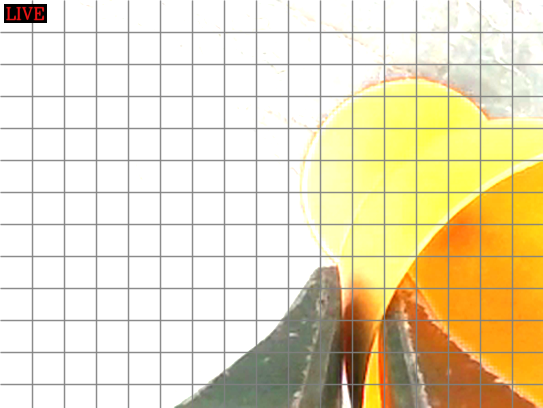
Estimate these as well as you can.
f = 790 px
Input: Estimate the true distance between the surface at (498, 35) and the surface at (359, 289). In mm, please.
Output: 177 millimeters
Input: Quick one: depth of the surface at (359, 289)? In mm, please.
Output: 139 millimeters
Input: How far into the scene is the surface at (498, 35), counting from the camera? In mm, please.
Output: 283 millimeters
